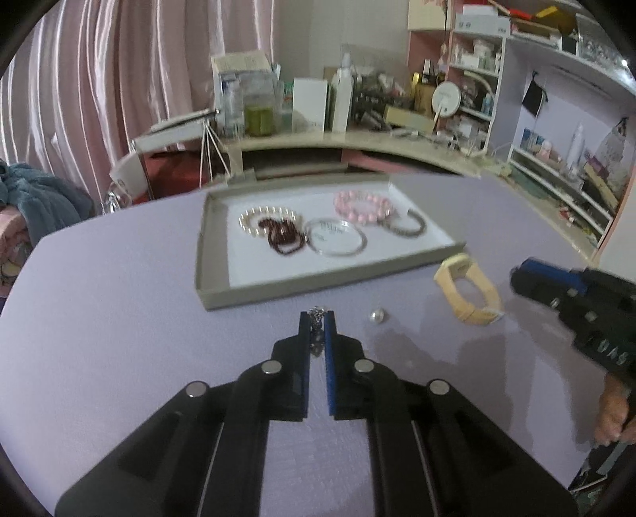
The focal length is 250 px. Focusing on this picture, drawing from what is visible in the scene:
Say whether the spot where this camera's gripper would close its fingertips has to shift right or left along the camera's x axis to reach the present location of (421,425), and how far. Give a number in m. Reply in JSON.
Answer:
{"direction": "right", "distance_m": 0.034}

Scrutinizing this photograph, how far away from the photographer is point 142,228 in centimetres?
29.5

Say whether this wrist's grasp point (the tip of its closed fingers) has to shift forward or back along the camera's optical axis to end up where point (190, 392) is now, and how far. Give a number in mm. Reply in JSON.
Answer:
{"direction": "back", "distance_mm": 68}

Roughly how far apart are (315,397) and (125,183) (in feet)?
2.08

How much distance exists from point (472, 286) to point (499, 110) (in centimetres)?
87.8

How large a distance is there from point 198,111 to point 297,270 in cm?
91.4

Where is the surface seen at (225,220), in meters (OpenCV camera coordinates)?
(-0.122, -0.052, 0.308)

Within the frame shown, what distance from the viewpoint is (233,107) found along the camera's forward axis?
569 millimetres

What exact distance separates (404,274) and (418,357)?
0.10m

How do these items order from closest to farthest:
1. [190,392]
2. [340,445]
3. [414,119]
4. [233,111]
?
1. [190,392]
2. [340,445]
3. [233,111]
4. [414,119]

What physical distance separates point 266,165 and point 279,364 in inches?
28.54

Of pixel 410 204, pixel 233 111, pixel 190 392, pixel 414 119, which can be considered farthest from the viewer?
pixel 414 119

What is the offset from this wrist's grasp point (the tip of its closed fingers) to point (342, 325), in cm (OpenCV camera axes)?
(2.2, 2.1, 7.3)

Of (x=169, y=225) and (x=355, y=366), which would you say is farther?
(x=169, y=225)

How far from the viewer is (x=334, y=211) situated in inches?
13.15

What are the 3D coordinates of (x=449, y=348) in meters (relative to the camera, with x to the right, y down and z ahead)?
(0.118, 0.079, 0.185)

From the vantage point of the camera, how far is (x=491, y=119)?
64.2 cm

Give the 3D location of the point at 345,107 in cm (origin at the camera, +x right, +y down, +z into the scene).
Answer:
(9.6, -51.7, 71.1)

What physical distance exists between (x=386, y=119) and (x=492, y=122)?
1.450 feet

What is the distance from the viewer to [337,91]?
26.36 inches

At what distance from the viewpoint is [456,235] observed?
316 mm

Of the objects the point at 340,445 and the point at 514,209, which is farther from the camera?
the point at 514,209

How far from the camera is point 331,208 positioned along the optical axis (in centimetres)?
33.9

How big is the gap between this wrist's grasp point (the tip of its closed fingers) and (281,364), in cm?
5.2

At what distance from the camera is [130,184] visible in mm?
466

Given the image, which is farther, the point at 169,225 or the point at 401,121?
the point at 401,121

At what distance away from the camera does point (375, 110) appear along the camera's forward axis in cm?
89.1
